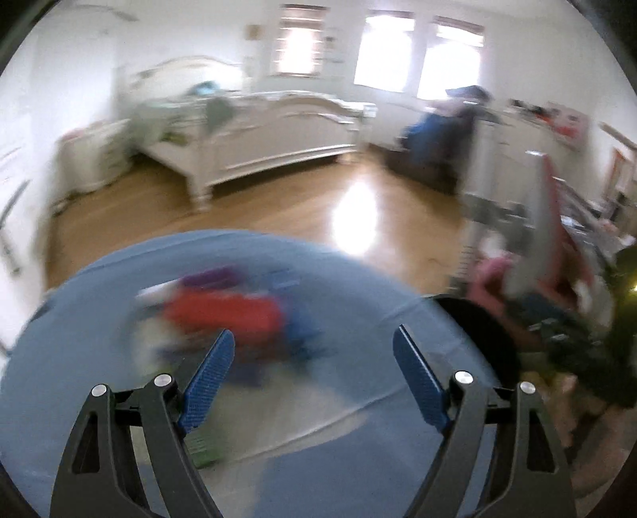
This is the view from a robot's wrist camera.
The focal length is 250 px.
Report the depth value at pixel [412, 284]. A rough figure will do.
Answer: 1.1 metres
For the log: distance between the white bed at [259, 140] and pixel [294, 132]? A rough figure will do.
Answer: 0.3 metres
